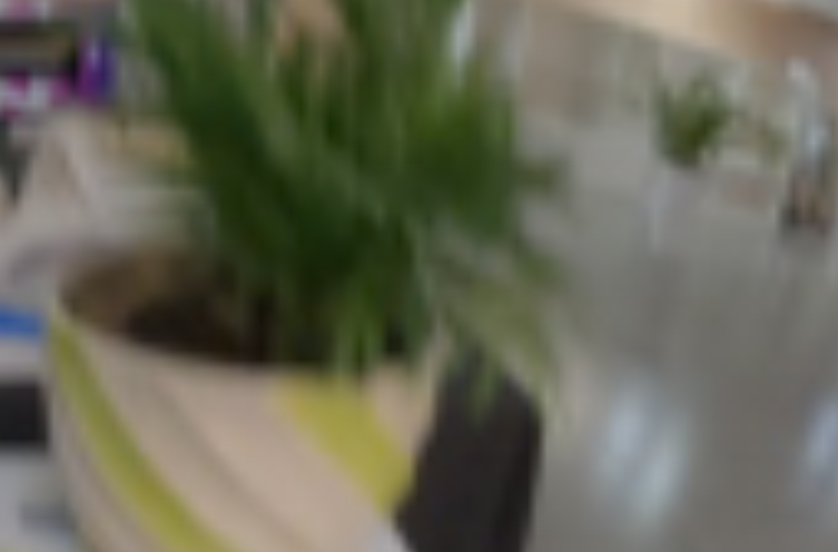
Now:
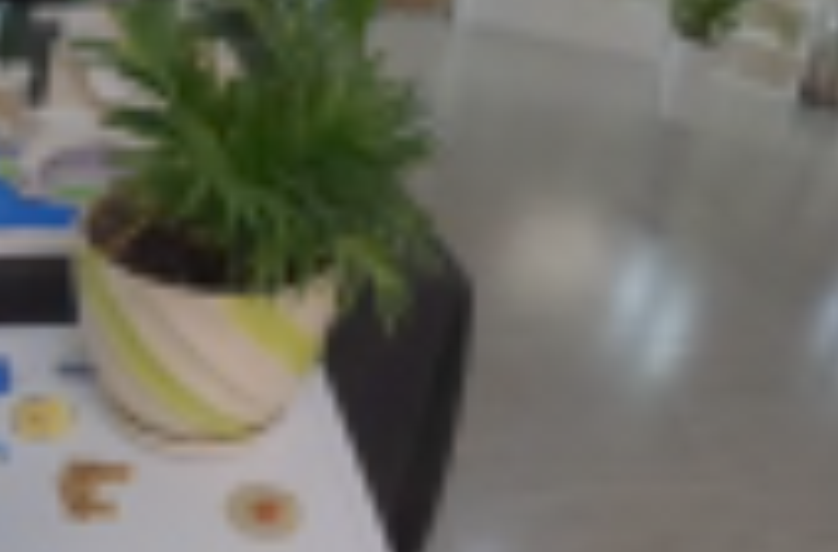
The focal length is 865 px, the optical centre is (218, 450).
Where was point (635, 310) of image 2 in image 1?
[631, 445]
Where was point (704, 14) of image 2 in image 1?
[692, 138]
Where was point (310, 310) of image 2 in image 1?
[405, 412]
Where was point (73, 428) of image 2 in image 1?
out of view
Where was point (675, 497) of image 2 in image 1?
out of view
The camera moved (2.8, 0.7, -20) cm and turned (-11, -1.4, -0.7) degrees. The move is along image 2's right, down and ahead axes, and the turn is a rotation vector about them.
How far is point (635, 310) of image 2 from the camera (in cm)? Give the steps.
Match in image 1: (631, 445)
Lens distortion: too large to triangulate
Estimated depth ~ 259.7 cm
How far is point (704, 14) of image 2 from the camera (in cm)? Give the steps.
Match in image 1: (692, 138)
Lens distortion: too large to triangulate
Estimated depth ~ 383.6 cm
